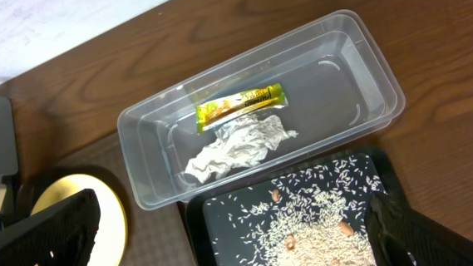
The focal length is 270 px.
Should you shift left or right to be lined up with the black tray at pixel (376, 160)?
right
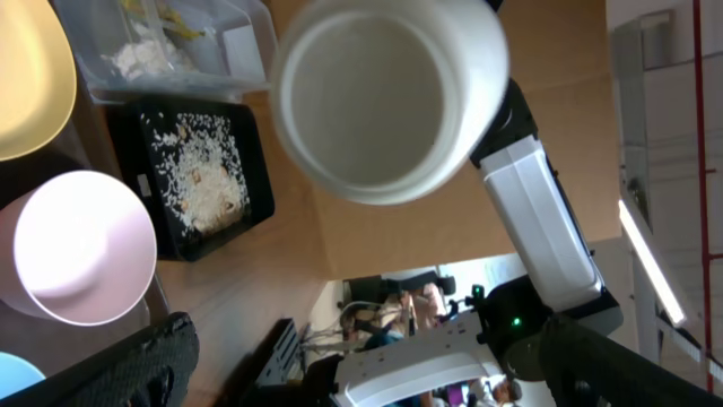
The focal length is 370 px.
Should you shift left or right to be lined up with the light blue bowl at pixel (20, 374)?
left
